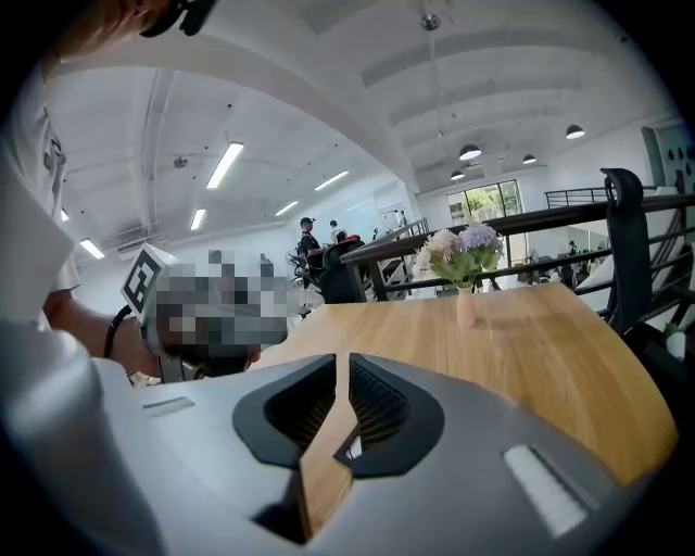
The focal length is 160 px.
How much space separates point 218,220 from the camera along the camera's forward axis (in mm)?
4805

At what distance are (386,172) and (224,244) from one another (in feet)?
19.787

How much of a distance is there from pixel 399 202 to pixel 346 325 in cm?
534.6

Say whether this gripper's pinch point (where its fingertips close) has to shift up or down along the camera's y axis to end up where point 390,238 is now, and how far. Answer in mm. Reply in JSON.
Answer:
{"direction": "up", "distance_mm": 456}

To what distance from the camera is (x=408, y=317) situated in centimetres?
58.8

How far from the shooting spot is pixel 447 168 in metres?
5.018

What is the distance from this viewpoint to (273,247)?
6163 millimetres

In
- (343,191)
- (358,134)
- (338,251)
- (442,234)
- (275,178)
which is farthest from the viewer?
(343,191)

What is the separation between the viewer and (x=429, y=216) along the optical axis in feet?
20.197

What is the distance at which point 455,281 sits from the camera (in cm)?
41.6

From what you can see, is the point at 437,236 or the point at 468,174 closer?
the point at 437,236

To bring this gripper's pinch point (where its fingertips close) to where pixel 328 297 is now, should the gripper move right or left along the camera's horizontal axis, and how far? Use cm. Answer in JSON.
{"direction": "left", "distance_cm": 11.5}

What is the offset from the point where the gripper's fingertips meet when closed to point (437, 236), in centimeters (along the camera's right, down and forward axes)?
(24.9, -15.8, 29.2)

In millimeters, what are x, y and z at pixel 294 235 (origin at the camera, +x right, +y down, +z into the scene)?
(-2185, -1704, 6658)

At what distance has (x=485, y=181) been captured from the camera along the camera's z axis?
181.59 inches

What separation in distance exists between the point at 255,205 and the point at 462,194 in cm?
816.3

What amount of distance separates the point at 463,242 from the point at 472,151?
406.8 cm

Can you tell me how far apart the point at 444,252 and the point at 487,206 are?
739.0 centimetres

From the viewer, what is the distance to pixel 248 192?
452.0cm

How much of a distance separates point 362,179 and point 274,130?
341.1cm

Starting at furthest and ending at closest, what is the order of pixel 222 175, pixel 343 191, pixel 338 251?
pixel 343 191
pixel 222 175
pixel 338 251

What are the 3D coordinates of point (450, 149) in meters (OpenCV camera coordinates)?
(3.585, -4.362, 4.267)

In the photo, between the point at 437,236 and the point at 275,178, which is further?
the point at 275,178

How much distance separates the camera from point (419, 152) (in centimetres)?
446.7

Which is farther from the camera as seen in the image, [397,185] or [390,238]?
[397,185]

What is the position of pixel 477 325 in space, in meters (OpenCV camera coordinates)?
(0.394, 0.151, 0.405)

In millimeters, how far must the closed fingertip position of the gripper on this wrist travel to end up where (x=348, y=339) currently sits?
512
